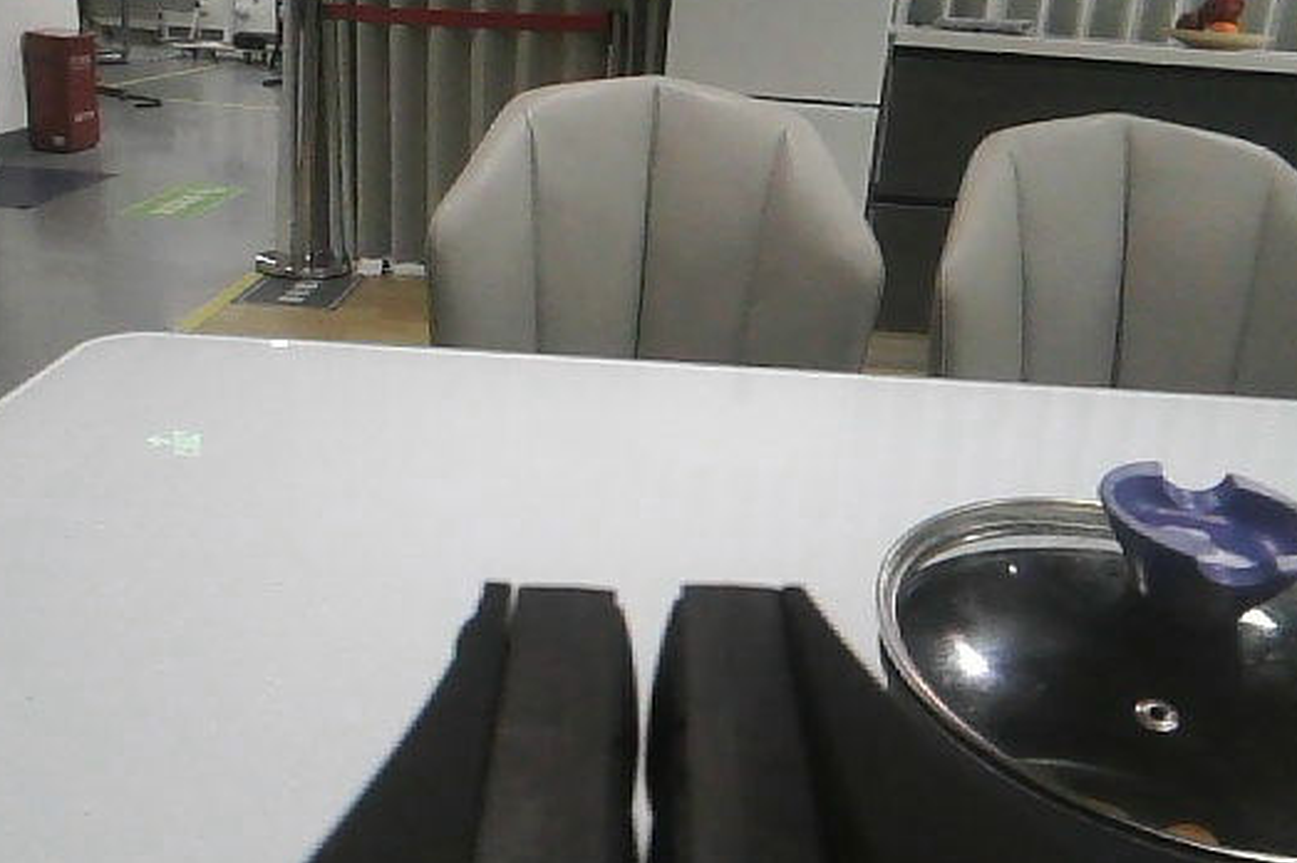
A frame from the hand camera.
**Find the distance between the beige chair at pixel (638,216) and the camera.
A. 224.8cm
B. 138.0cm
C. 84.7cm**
B

